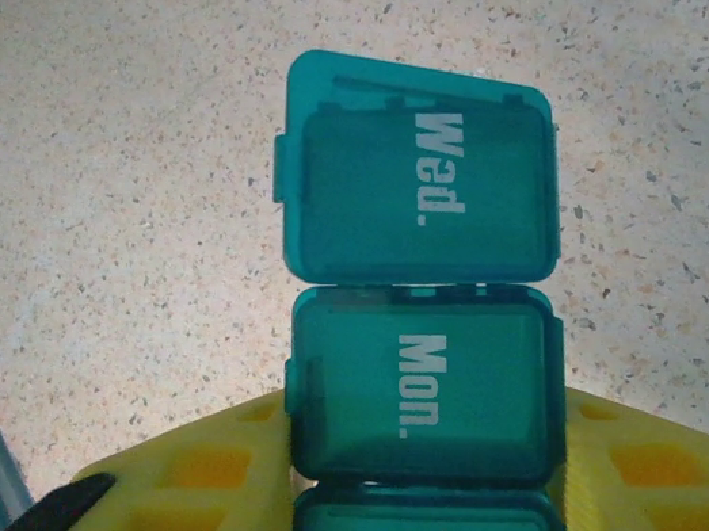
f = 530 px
Question: How wide is the pill box at <418, 384> from the gripper's point of view? Give it in cm. A rough figure will do.
Answer: 3 cm

Question: Before I go further, how long is the pill box at <418, 384>? Give it in cm. A rough figure will do.
Answer: 4 cm

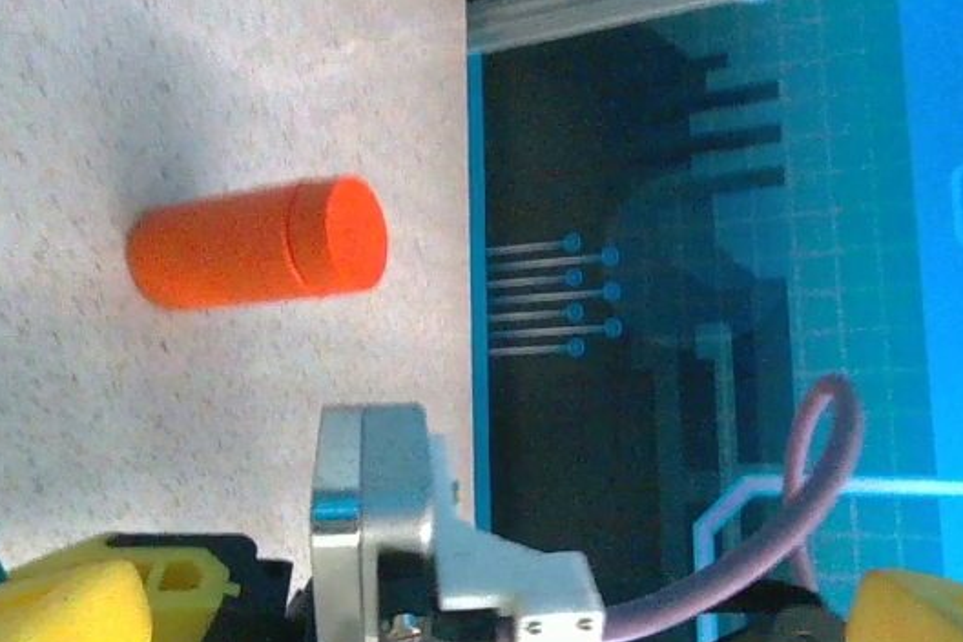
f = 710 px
Question: How wide is the orange cylindrical bottle at <309, 236> from the gripper's point of view? Give it in cm. A rough figure will do.
Answer: 5 cm

Question: Before I go further, how long is the orange cylindrical bottle at <309, 236>? Give it in cm. A rough figure will do.
Answer: 12 cm

